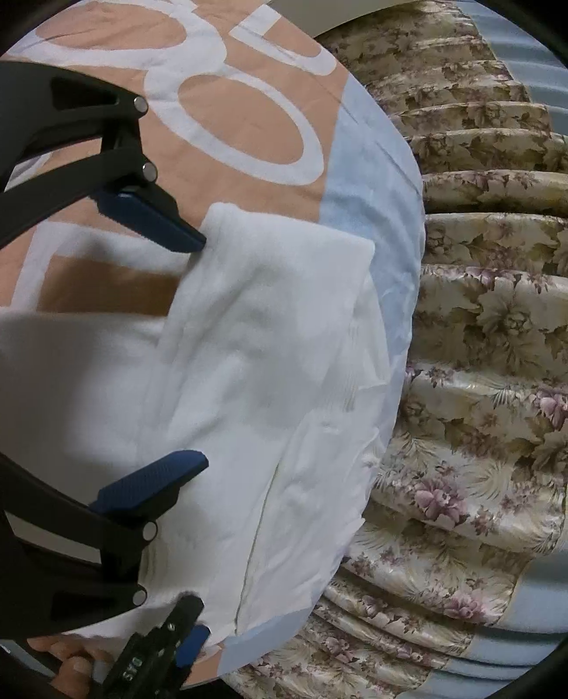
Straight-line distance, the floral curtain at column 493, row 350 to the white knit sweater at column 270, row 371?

Straight line: 21.8 inches.

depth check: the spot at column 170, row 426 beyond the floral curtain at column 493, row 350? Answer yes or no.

No.

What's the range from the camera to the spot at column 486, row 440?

16.6 inches, roughly.

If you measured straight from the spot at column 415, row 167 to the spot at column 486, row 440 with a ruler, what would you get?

Somewhere around 21.3 inches.

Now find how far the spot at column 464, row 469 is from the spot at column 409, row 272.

It comes to 16.9 inches.

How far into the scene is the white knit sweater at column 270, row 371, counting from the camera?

It's 6.5 inches away.

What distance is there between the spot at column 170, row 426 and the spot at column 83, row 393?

They're about 2.0 inches apart.

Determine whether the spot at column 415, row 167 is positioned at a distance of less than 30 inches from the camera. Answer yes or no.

Yes.

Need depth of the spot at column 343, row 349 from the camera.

9.1 inches or so.

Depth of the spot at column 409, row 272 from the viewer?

Depth: 12.6 inches.

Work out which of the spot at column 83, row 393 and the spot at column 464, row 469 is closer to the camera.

Pretty sure it's the spot at column 83, row 393.

